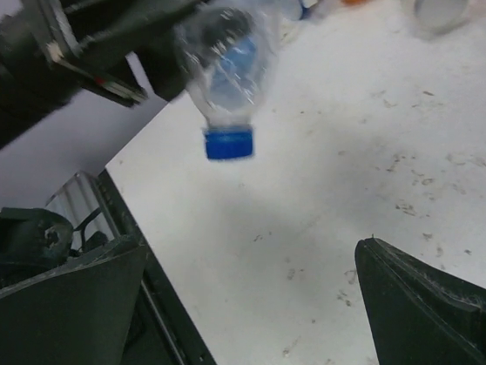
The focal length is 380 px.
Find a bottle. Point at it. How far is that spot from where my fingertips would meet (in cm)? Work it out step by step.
Where the fingertips would meet: pixel (249, 244), depth ≈ 14.9 cm
Bottle: pixel (227, 37), depth ≈ 20.0 cm
Ahead = object depth - fingertip depth = 20.0 - 14.9 = 5.1 cm
Right of the fingertips ≈ -1.2 cm
Down from the fingertips ≈ -10.4 cm
Distance = √(ahead² + right² + down²) = √(5.1² + (-1.2)² + (-10.4)²) = 11.6 cm
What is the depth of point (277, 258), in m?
0.383
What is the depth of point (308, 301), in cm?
34.2
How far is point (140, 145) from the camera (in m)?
0.639
